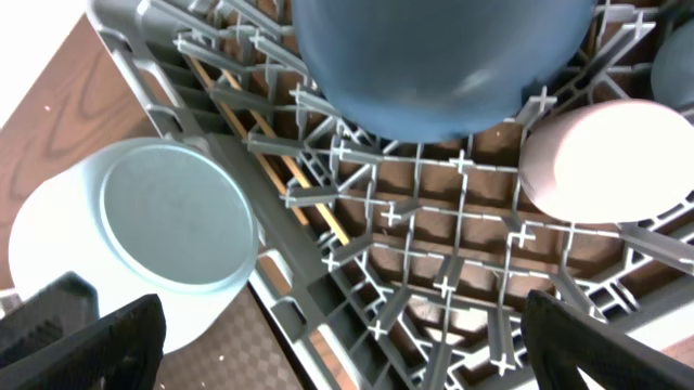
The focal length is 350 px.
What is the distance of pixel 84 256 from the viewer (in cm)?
14.6

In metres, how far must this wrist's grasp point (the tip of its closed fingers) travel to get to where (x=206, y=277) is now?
0.10

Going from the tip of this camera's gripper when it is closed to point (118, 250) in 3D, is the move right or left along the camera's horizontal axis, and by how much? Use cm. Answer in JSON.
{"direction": "left", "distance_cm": 9.4}

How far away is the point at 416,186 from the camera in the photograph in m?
0.30

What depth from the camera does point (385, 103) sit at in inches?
8.61

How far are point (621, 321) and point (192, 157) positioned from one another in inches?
11.41

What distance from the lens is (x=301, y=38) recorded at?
242mm

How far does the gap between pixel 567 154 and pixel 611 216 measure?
0.116ft

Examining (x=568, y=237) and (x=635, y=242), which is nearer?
(x=635, y=242)

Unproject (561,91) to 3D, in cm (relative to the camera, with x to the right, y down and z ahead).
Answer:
(15.5, -7.2, 24.8)

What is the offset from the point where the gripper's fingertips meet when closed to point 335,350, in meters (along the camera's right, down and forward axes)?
(-0.006, 0.085, 0.173)

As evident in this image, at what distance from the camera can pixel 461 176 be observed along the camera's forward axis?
28.8 cm

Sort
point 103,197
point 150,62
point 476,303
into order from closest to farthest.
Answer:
point 103,197, point 476,303, point 150,62

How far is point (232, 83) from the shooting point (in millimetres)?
352

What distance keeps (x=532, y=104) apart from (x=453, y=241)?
13.1 cm

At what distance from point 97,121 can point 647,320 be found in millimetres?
595

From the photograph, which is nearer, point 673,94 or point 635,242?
point 673,94

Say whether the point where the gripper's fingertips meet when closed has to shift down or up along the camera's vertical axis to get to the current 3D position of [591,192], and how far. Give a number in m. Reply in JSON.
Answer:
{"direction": "up", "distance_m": 0.035}

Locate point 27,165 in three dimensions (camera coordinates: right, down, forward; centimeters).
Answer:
(-47.1, -4.2, 52.0)

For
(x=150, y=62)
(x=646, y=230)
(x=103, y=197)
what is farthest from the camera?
(x=150, y=62)

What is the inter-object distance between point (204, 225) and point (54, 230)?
2.41 inches

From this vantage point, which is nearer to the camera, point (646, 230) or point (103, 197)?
point (103, 197)

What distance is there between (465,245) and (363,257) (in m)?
0.09

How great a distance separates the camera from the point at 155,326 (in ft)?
0.30

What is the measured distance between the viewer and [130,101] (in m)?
0.43

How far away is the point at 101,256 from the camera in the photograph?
14.5cm

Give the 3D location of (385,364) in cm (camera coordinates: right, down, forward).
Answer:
(3.5, 14.4, 29.4)
